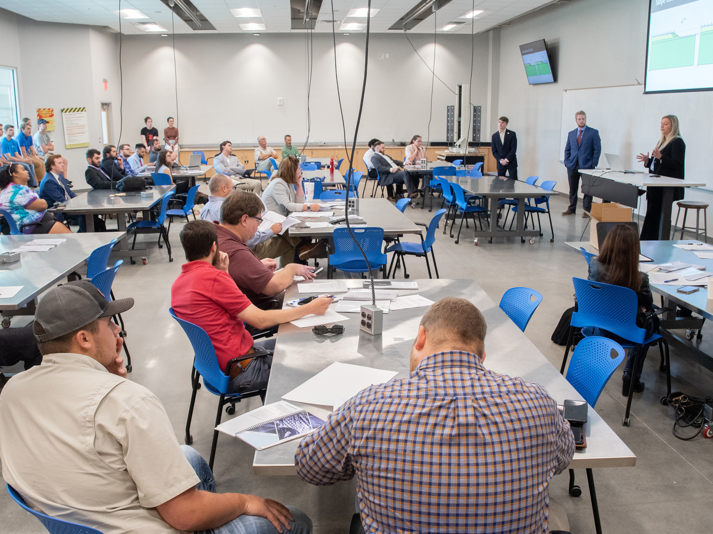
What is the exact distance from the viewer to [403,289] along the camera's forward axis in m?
3.42

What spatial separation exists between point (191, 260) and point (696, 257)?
3.63m

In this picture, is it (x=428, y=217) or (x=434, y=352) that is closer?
(x=434, y=352)

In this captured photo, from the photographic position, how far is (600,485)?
2847mm

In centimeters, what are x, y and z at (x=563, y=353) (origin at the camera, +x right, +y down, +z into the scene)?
(151, 63, 441)

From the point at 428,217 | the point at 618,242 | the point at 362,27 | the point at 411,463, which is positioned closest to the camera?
the point at 411,463

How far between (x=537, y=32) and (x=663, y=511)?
519 inches

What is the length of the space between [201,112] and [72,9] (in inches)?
199

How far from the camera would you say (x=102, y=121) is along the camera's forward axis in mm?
14164

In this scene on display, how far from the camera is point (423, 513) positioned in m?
1.39

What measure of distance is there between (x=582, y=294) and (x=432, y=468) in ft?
8.44

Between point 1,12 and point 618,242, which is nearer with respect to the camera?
point 618,242

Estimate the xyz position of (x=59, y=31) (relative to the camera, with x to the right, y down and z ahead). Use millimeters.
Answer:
(-6755, -5360, 12880)

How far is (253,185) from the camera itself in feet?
29.6

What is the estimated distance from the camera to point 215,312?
9.09 feet

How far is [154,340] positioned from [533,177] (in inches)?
241

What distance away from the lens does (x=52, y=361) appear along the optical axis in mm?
1520

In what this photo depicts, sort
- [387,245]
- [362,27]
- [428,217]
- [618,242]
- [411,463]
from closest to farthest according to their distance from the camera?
[411,463] < [618,242] < [387,245] < [428,217] < [362,27]

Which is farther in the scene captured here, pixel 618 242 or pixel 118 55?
pixel 118 55

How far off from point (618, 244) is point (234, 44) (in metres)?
14.7

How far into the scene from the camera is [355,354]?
250 cm

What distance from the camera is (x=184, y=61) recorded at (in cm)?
1584

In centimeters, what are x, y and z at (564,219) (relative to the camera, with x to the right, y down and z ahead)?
(345, -80, 1000)
